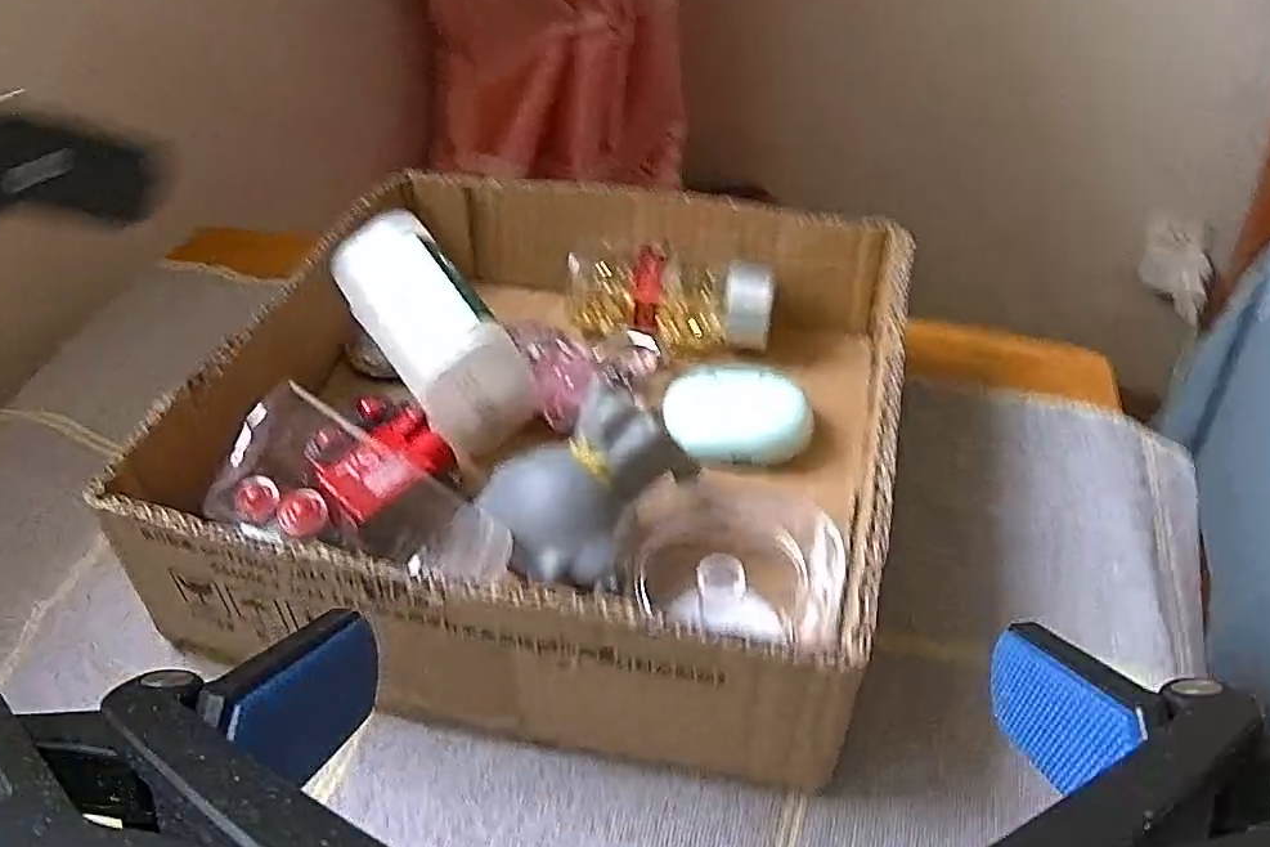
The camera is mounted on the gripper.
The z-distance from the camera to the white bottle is 33.7 cm.
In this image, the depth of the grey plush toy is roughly 31.4 cm.
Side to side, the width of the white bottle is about 4.1 cm.
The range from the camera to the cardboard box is 26.5 cm.
